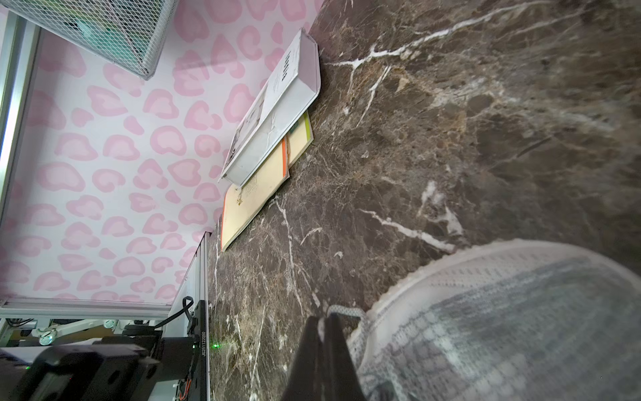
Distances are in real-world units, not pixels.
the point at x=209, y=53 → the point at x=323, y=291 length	0.52 meters
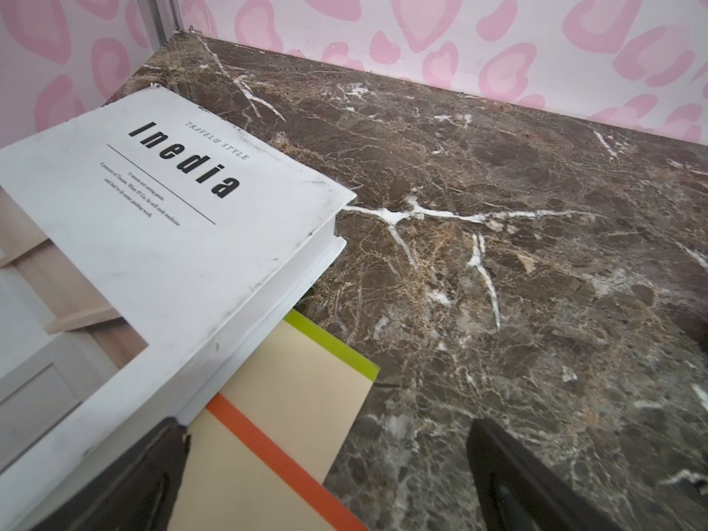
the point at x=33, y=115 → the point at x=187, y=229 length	0.25 meters
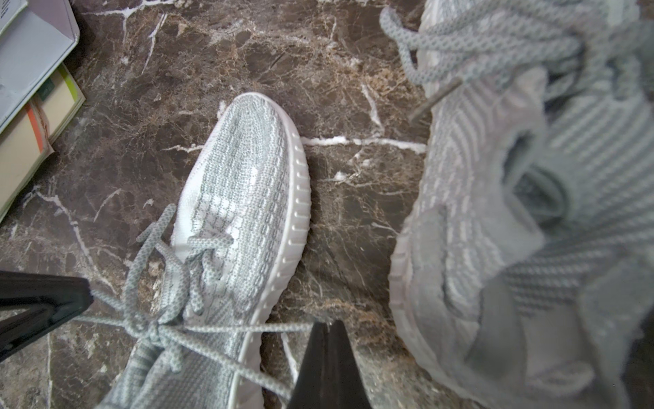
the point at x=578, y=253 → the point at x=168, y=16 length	0.37 meters
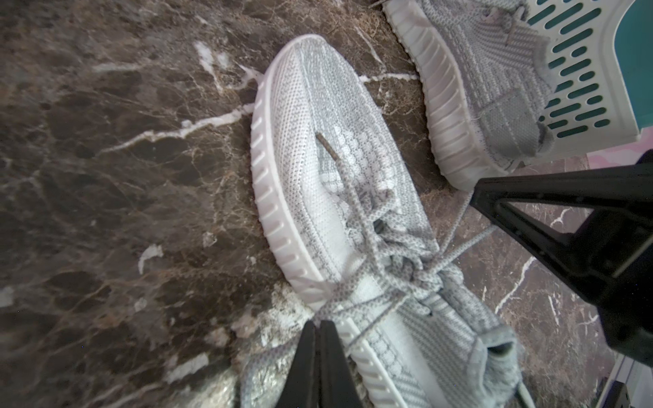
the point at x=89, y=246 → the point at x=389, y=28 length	0.25 meters
